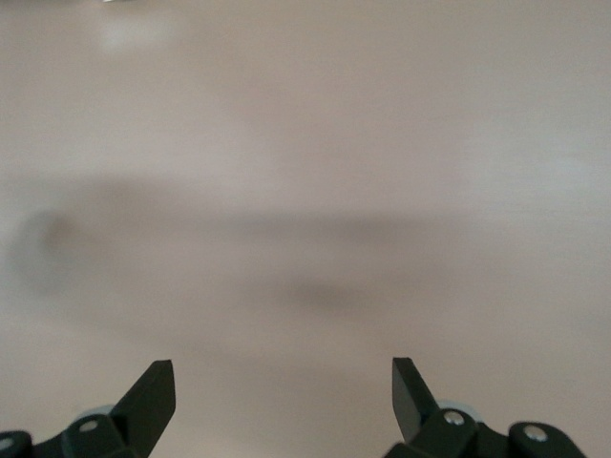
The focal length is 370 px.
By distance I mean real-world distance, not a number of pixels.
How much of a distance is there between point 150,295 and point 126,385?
0.517ft

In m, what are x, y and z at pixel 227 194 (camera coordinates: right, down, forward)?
(-0.104, -0.047, 0.480)

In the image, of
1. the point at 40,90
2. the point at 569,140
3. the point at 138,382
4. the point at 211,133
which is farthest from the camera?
the point at 40,90

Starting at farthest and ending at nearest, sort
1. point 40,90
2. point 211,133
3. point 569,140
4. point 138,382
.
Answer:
point 40,90 → point 211,133 → point 569,140 → point 138,382

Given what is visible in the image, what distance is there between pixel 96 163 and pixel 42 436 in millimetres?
505

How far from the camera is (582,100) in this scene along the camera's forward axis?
0.33 meters

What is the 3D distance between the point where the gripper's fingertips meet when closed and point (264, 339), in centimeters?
32.4

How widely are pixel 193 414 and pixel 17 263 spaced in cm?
42.9

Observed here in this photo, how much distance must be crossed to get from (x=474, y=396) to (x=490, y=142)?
10.33 inches

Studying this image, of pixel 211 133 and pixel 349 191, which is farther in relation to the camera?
pixel 211 133

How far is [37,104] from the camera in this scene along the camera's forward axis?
0.60 metres

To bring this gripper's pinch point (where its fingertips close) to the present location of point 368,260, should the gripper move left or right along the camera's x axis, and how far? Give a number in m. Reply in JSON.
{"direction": "right", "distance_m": 0.079}

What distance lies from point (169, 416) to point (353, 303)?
0.30 meters

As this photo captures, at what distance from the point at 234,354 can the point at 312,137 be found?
300mm

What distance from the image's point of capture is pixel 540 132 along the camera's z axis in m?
0.34

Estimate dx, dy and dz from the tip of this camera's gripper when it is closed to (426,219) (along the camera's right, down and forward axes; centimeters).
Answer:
(13.6, -7.1, 22.7)

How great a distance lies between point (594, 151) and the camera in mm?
332

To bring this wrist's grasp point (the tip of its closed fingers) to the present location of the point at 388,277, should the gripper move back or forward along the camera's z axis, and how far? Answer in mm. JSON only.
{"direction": "forward", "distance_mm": 246}

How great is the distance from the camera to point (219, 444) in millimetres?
513

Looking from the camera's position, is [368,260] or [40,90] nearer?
[368,260]

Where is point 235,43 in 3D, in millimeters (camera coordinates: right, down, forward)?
(-91, -234, 459)

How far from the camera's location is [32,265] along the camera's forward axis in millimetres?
638

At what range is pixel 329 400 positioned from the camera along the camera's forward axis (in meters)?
0.45

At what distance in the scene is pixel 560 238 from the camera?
0.35 meters

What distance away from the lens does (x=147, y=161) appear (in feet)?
1.72

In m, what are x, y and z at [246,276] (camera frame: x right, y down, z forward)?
(-0.079, 0.059, 0.478)

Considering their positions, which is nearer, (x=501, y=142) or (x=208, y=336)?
(x=501, y=142)
